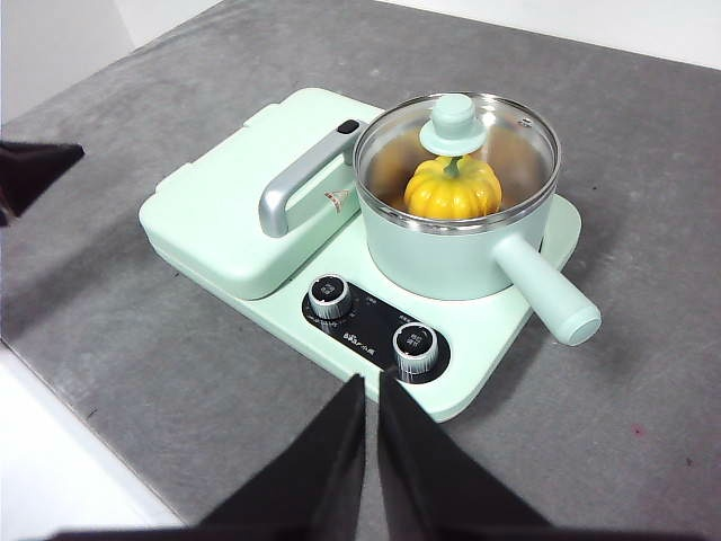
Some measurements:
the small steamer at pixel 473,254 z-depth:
0.368 m
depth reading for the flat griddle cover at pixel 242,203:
0.465 m
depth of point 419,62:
0.767 m
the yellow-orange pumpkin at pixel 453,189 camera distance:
0.422 m
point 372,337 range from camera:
0.395 m
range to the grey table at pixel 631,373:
0.415 m
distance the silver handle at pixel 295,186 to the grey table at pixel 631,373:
0.315 m
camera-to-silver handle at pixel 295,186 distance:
0.424 m
